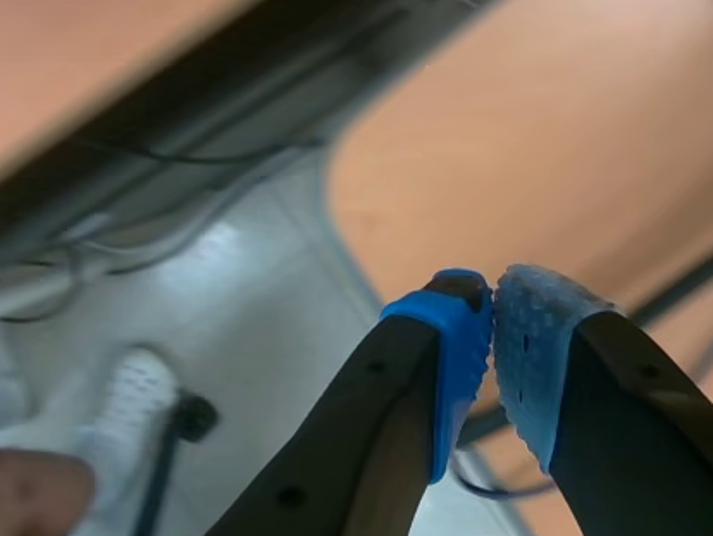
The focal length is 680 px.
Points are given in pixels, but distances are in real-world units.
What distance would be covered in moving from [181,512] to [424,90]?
1071 millimetres

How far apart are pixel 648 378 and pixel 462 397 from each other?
3.8 centimetres

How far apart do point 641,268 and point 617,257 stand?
0.049 feet

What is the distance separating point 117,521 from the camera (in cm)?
116.0

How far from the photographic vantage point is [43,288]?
99.1 cm

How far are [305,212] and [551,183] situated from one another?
2.538 ft

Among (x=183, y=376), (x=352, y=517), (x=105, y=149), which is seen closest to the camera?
(x=352, y=517)

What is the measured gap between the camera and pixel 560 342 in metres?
0.10

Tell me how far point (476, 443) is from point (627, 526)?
298 millimetres

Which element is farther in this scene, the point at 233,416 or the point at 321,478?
the point at 233,416

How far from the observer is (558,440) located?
0.11m

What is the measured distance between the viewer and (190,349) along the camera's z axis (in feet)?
3.83

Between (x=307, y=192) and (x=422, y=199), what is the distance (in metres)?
0.75

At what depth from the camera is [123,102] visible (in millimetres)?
512

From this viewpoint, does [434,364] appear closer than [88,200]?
Yes

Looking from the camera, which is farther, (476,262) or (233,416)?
(233,416)

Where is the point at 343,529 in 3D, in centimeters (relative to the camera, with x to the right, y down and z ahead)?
(-0.1, 2.5, 6.5)

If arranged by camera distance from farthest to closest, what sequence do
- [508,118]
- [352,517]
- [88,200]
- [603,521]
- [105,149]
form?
[88,200], [105,149], [508,118], [603,521], [352,517]

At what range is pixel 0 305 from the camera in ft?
3.01

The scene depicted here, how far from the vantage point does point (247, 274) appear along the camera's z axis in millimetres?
1136

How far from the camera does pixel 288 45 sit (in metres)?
0.53

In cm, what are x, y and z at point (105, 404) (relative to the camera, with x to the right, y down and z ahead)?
(-40.2, 22.1, 114.2)

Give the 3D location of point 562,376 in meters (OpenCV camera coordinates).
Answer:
(0.032, 0.017, 0.102)
